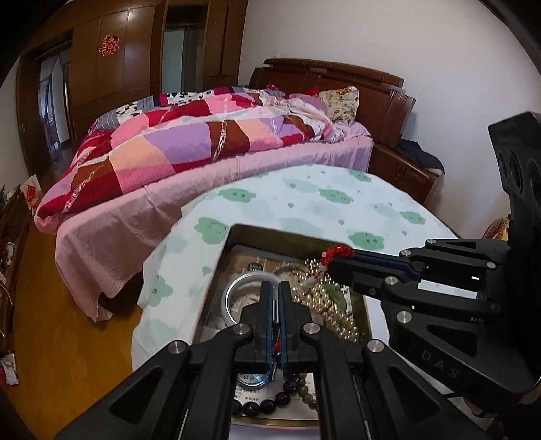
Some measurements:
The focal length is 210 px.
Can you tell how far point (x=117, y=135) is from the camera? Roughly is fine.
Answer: approximately 681 millimeters
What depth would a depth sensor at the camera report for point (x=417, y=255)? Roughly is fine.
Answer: approximately 109 millimeters
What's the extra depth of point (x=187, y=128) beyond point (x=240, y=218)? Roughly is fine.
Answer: approximately 396 millimeters
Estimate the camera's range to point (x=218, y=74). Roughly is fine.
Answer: approximately 2461 millimeters
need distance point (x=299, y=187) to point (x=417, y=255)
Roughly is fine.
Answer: approximately 315 millimeters
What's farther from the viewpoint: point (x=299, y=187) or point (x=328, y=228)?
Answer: point (x=299, y=187)
